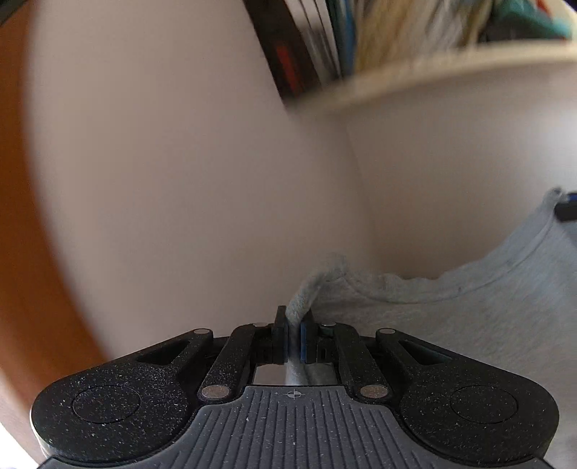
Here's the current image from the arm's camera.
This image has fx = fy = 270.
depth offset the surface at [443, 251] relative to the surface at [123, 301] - 432 mm.
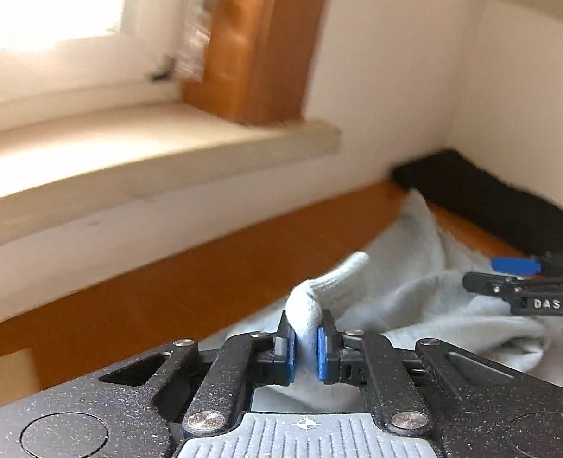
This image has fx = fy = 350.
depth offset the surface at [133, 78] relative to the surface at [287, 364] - 195 mm.
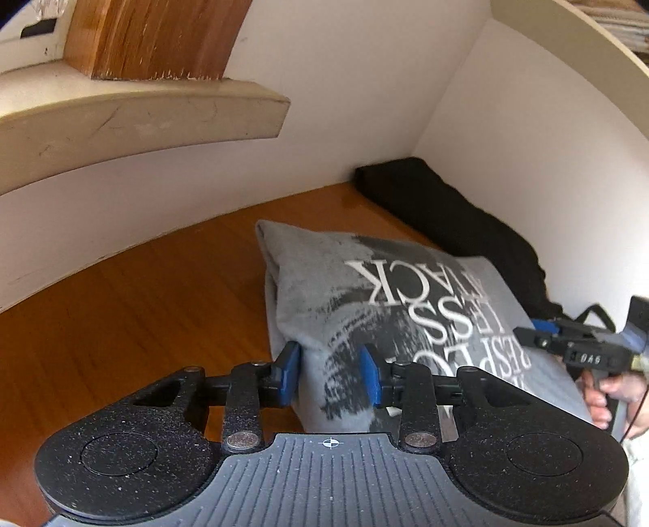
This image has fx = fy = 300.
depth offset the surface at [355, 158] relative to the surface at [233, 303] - 210 mm.
